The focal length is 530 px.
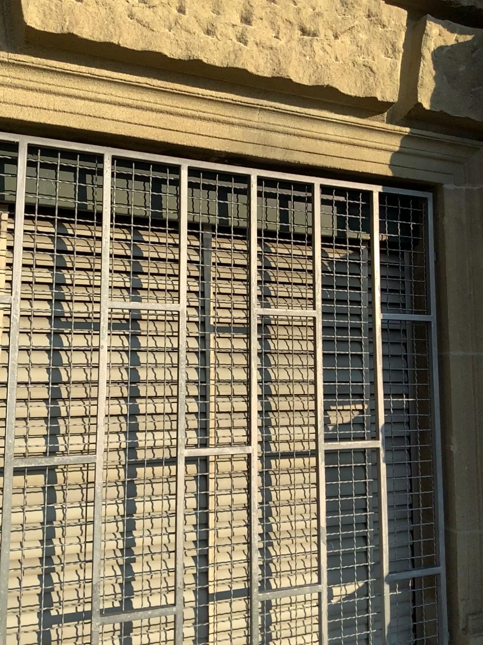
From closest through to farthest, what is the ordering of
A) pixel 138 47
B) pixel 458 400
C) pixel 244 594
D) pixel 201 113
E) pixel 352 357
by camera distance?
pixel 138 47 < pixel 201 113 < pixel 244 594 < pixel 458 400 < pixel 352 357

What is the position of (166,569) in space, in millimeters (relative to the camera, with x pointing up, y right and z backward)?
(-652, -192, -1373)

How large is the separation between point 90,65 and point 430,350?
3.92ft

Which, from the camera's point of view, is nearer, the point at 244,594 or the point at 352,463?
the point at 244,594

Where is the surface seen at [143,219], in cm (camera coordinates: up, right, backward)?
(25, -26, -141)

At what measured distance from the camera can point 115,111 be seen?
129cm

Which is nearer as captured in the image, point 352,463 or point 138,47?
point 138,47

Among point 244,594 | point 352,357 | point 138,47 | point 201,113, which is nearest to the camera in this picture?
point 138,47

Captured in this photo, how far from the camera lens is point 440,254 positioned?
1634mm

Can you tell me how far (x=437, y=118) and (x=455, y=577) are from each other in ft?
4.36

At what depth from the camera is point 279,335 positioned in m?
1.54

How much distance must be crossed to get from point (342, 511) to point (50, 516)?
2.68 feet

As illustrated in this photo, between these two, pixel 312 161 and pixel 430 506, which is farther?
pixel 430 506

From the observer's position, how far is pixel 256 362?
1528mm

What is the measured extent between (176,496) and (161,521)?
72 millimetres

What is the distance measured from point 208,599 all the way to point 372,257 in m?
1.07

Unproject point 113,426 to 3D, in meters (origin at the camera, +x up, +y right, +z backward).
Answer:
(-0.28, -0.33, -1.37)

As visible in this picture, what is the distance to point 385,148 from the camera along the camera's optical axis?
156cm

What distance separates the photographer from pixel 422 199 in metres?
1.64

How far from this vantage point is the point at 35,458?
1.30 metres

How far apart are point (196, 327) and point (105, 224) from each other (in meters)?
0.37

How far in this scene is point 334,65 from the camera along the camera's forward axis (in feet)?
4.73

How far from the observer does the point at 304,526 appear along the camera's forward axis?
1.46m
